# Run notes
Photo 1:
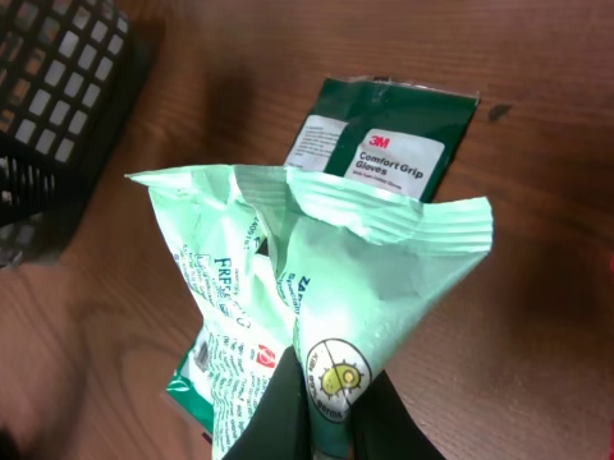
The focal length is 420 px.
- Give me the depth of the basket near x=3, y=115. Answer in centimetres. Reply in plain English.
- 42.7 centimetres or so.
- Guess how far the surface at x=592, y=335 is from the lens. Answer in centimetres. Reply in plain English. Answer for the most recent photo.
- The camera is 20.7 centimetres from the surface at x=592, y=335.
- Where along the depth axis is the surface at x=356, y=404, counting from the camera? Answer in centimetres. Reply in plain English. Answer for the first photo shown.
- Looks like 6.9 centimetres.
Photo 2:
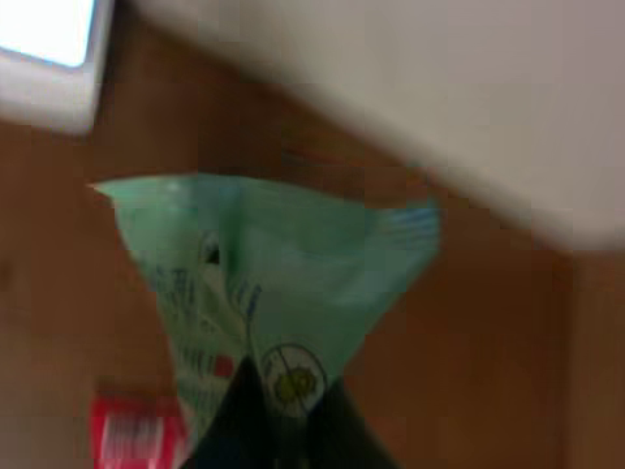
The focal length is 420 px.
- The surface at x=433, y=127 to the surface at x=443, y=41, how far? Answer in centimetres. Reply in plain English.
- 13.8 centimetres or so.
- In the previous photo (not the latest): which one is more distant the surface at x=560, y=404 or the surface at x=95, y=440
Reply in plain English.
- The surface at x=95, y=440 is further away.
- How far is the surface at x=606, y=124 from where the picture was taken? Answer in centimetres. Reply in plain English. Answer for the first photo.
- It's about 23.1 centimetres away.
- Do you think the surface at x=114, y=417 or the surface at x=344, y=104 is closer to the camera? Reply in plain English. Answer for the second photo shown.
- Pretty sure it's the surface at x=114, y=417.
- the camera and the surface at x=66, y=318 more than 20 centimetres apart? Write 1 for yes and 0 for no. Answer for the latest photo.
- 1
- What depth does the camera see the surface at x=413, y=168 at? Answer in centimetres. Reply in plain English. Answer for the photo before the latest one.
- Looks like 27.8 centimetres.
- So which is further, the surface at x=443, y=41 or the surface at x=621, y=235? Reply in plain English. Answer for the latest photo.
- It's the surface at x=621, y=235.
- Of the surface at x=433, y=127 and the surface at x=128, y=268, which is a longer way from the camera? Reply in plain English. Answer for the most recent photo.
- It's the surface at x=433, y=127.
